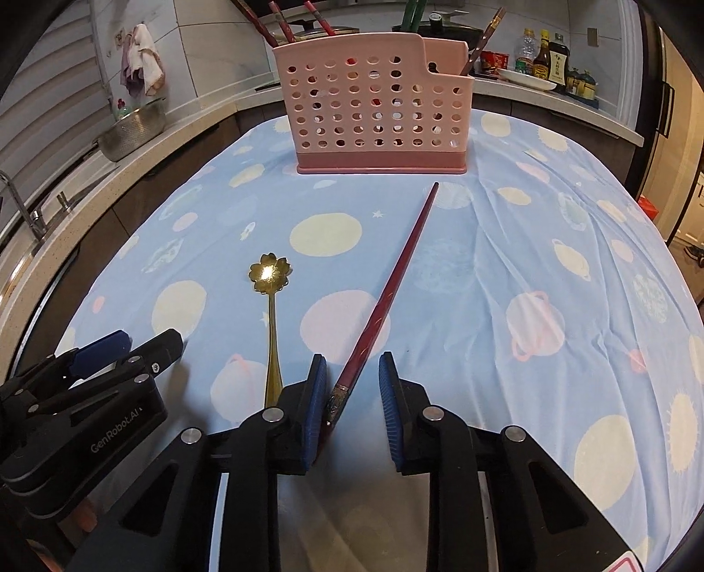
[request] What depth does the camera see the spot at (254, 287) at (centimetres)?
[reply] ~17 cm.
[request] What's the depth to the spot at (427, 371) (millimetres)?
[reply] ~126 mm.
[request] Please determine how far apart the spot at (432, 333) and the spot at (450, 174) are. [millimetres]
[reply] ~189 mm.
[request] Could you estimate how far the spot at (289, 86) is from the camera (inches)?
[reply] ~8 in.
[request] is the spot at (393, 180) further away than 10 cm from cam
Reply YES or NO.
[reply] YES.
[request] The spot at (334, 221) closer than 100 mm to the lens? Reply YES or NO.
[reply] NO.
